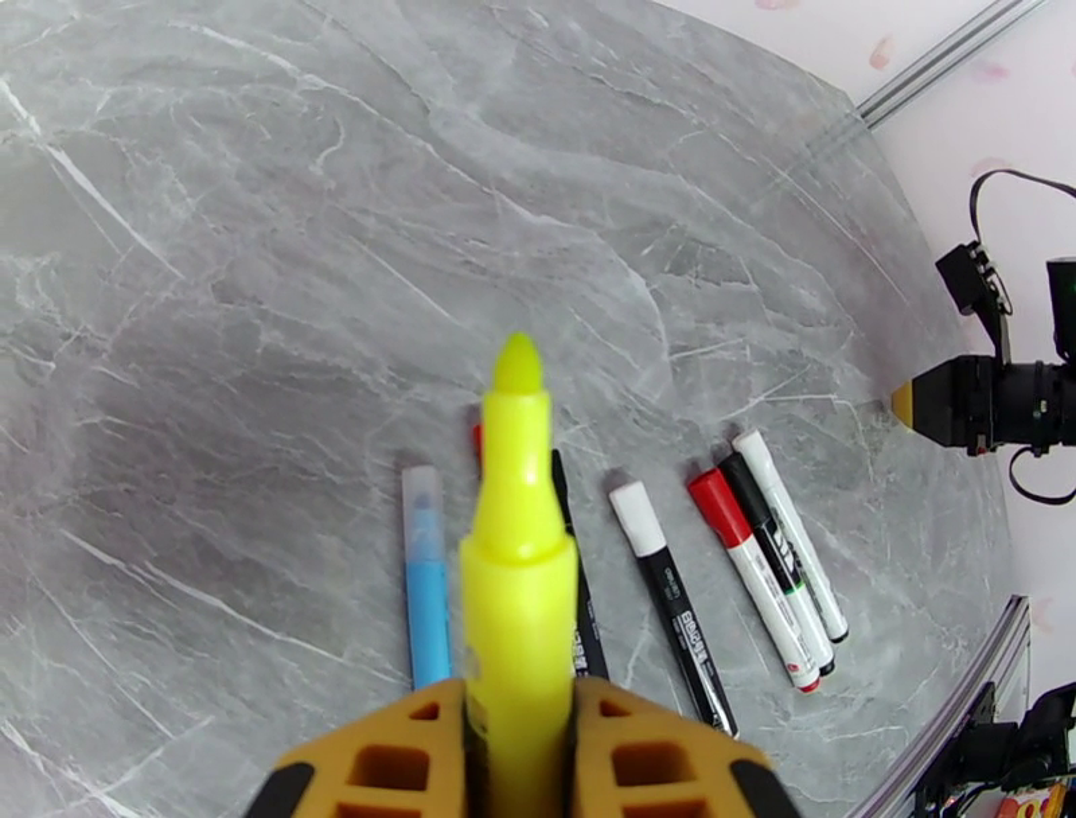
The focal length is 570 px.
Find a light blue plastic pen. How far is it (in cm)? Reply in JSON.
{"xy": [427, 593], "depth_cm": 19.4}
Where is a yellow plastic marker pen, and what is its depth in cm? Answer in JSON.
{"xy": [518, 593], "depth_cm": 6.3}
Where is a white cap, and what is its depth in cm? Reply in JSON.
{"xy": [638, 519], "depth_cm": 23.8}
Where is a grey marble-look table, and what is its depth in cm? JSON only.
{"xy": [242, 271], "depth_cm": 20.6}
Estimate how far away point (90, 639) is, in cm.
14.5
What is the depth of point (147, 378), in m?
0.179
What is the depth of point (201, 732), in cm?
15.4
